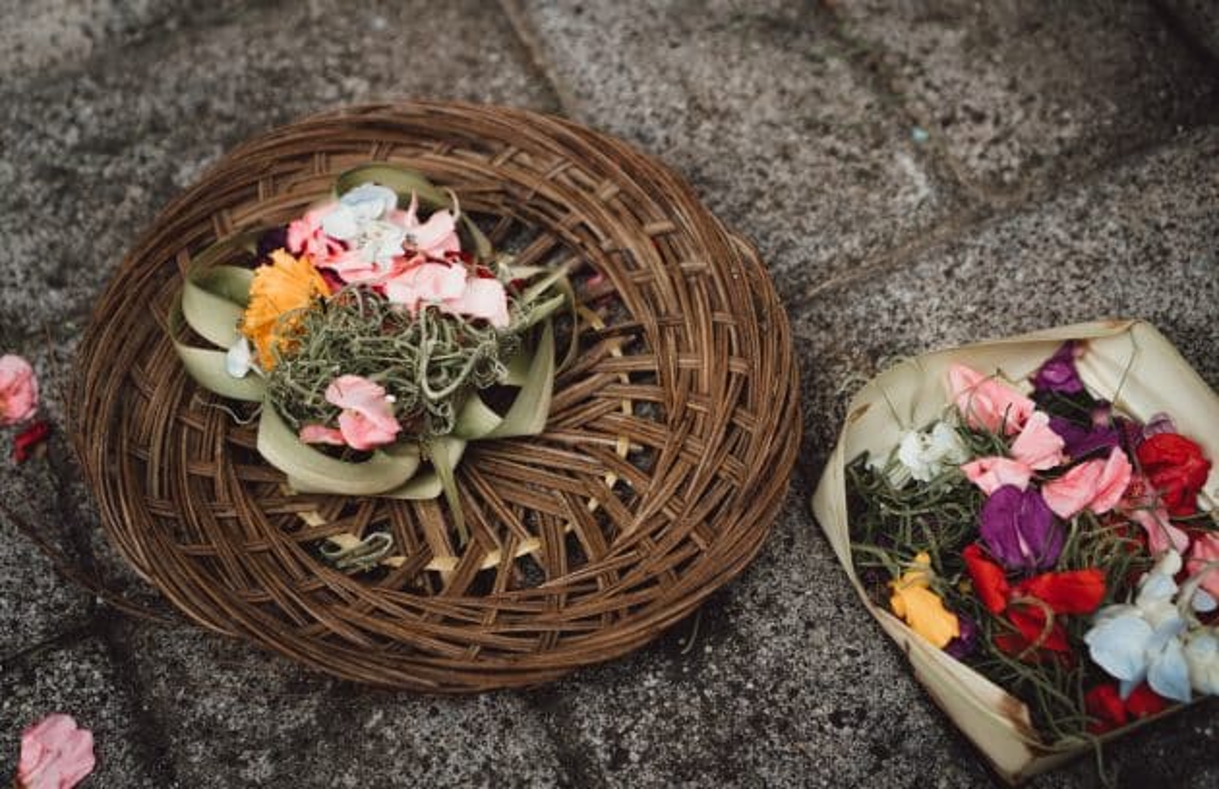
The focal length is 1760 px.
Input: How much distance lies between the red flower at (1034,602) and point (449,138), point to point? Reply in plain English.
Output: They're about 273 mm apart.
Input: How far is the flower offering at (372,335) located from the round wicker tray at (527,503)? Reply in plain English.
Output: Straight line: 81 mm.
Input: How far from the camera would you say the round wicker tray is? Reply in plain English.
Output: Somewhere near 622 mm.
